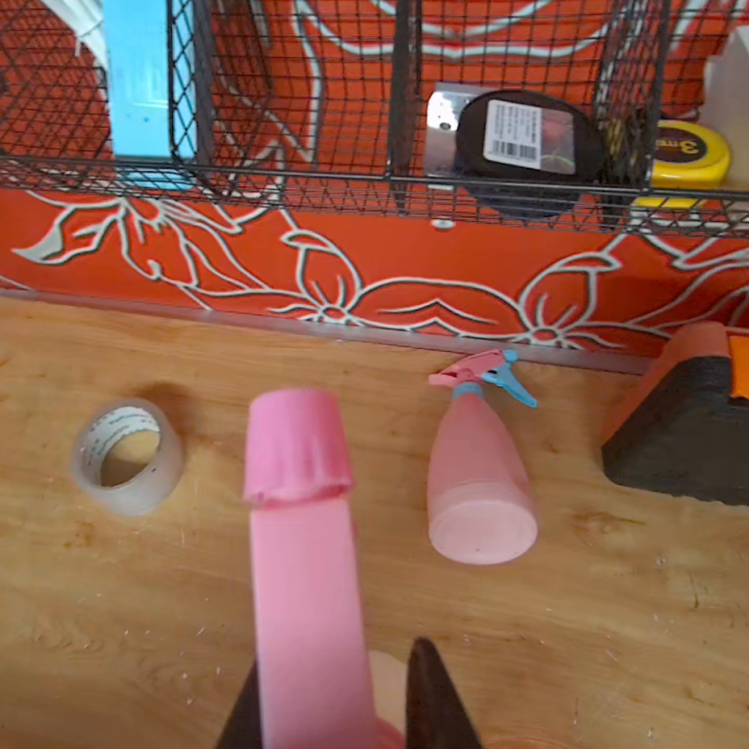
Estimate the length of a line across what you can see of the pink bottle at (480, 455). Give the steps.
Actual size ≈ 19.8 cm
Opposite edges: (479, 354), (483, 564)
Size in pixels = √((483 - 479)² + (564 - 354)²) = 210 px
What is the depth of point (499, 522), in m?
0.408
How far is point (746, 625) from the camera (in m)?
0.418
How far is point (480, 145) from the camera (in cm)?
29.5
